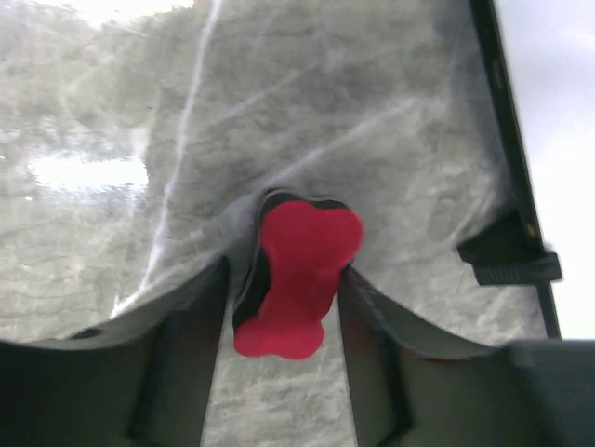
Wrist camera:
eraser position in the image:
(298, 274)
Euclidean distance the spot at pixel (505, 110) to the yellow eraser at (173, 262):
not found
